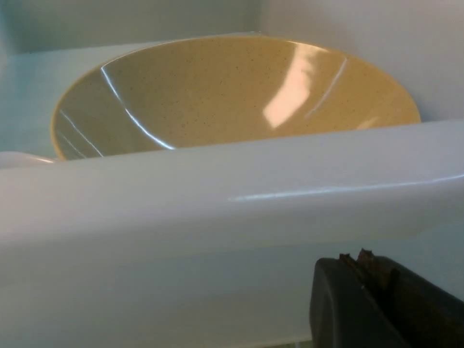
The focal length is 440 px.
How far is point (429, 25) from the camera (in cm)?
28.2
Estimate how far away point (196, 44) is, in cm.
36.9
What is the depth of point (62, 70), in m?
0.534
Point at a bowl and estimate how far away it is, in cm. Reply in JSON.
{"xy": [233, 92], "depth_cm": 37.2}
